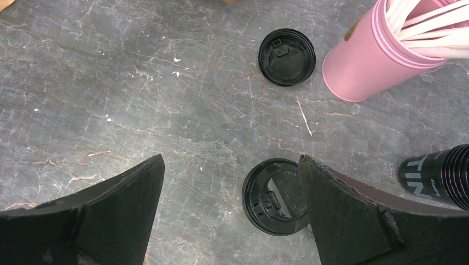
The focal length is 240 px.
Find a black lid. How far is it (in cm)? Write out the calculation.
Location: (287, 56)
Edge pixels: (258, 57), (315, 57)
Size in the image = 315 − 258 = 57 px
Real size ≈ 9.3 cm
Depth = focal length × real size ÷ size in the image = 240 × 9.3 ÷ 57 = 39.2 cm
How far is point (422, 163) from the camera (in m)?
0.344
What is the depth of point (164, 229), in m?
0.352
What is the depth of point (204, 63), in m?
0.399
